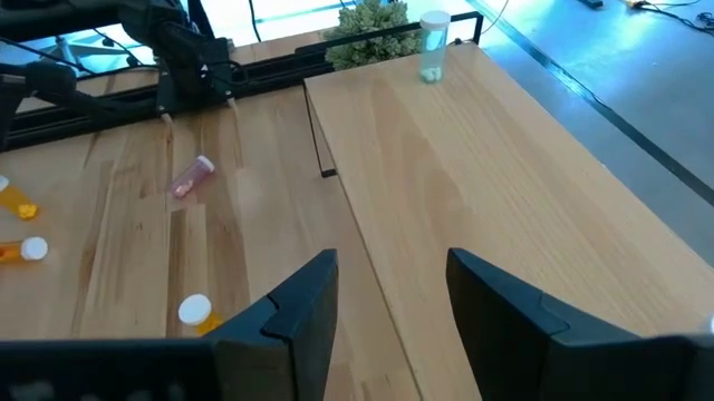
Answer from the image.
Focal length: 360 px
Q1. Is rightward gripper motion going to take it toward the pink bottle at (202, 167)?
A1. no

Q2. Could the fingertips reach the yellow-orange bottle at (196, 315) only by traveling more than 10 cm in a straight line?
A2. yes

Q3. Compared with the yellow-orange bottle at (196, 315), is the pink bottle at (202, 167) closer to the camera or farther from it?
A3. farther

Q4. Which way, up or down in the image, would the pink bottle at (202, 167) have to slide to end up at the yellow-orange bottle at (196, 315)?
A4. down

